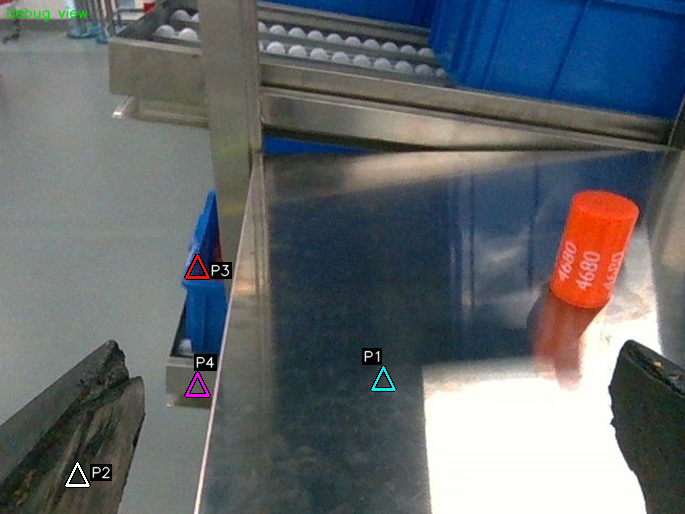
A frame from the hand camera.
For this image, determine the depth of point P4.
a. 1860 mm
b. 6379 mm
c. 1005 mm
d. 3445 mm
c
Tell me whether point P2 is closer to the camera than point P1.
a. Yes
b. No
a
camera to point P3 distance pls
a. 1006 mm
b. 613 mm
a
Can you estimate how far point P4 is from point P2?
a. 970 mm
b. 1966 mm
a
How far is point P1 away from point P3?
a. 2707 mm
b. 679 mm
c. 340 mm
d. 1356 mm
b
